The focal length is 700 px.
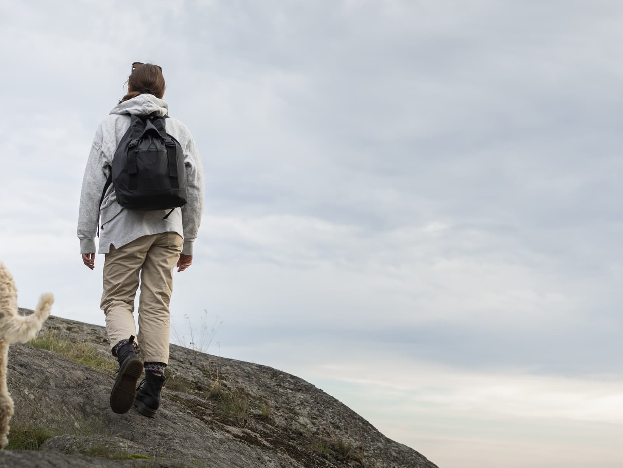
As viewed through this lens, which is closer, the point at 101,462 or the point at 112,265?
the point at 101,462

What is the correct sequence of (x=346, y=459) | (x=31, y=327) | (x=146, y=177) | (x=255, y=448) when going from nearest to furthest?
(x=31, y=327) → (x=146, y=177) → (x=255, y=448) → (x=346, y=459)

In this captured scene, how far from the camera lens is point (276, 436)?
26.0 feet

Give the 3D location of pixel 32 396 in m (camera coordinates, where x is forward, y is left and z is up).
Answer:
(6.05, 2.46, -1.42)

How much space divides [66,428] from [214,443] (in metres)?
1.37

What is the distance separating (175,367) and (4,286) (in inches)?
209

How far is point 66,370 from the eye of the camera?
6.95 metres

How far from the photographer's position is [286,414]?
9038mm

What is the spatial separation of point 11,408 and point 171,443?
181 centimetres

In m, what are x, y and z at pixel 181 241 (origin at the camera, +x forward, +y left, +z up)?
(6.27, 1.18, -0.07)

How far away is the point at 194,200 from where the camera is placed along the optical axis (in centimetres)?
640

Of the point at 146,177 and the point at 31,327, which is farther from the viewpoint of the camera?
the point at 146,177

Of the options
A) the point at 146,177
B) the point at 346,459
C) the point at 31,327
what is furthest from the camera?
the point at 346,459

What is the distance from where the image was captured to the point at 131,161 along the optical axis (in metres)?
5.75

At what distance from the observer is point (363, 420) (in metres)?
10.1

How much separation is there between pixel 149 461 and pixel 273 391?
16.5 ft

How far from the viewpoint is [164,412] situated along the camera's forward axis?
21.8 feet

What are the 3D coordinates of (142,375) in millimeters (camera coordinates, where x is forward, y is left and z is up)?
(8755, 2137, -1784)

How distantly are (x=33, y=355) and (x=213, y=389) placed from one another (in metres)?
2.36

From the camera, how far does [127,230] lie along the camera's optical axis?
594 centimetres

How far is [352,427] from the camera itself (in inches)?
379

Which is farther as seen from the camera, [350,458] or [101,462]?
[350,458]

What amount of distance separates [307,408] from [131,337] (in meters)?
4.18
